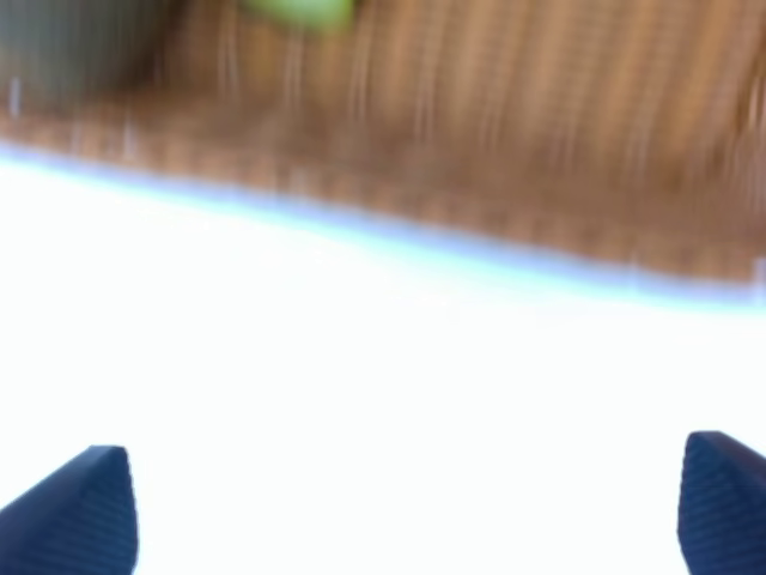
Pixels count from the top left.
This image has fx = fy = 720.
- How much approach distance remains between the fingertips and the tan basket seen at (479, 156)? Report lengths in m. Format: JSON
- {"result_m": 0.154}
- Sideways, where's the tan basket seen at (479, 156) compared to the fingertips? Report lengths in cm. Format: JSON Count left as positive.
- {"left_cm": -3.1}
